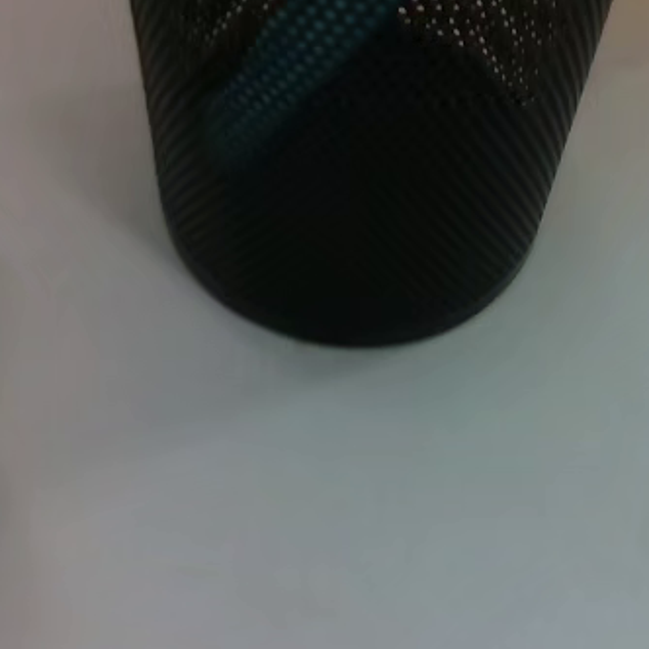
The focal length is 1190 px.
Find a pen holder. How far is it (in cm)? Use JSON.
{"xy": [358, 118], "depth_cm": 18.1}
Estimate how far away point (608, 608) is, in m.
0.217
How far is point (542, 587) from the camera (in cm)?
21.7
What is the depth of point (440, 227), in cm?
20.9
